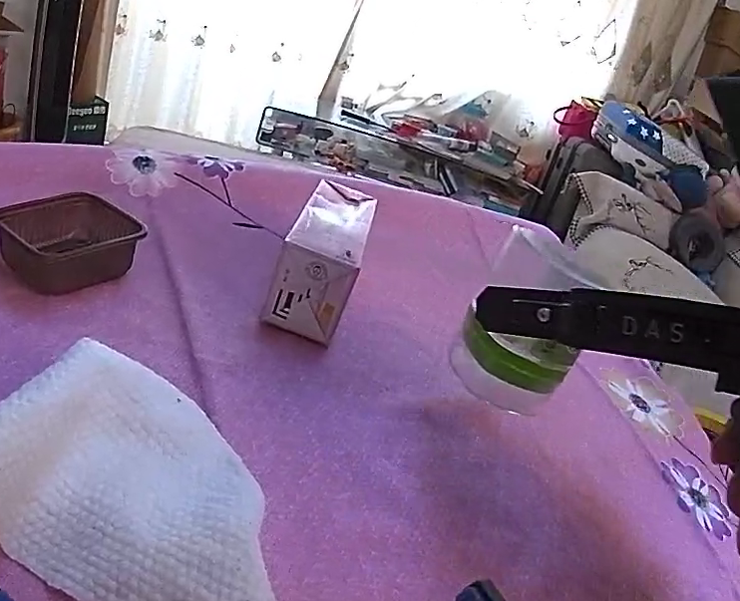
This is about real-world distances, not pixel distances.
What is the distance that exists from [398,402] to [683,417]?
257mm

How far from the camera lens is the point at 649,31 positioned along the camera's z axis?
2703mm

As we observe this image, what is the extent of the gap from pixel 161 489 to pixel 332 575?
67 mm

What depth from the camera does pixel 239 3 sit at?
2565mm

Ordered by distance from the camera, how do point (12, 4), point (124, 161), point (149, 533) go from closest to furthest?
1. point (149, 533)
2. point (124, 161)
3. point (12, 4)

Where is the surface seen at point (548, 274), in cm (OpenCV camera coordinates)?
(7.4, -1.3, 24.8)

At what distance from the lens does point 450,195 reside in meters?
2.655

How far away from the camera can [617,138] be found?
2407mm

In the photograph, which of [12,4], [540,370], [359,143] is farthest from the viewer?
[359,143]

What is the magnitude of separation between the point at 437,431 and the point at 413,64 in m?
2.821

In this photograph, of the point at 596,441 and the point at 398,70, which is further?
the point at 398,70

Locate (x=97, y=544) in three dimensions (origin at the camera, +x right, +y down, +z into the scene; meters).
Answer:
(-0.082, 0.073, 0.162)

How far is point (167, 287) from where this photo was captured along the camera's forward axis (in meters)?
0.320

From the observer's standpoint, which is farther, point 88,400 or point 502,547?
point 502,547

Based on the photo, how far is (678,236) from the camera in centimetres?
226.6

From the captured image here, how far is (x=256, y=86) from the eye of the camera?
108.48 inches

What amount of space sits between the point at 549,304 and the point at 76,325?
20.8 cm

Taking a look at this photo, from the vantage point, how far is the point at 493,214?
568mm

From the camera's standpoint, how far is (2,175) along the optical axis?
363 mm

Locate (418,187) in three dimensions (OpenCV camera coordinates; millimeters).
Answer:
(219, -487, 2627)

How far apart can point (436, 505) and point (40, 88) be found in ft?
7.831

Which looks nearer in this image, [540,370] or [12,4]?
[540,370]

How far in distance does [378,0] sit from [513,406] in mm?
2797
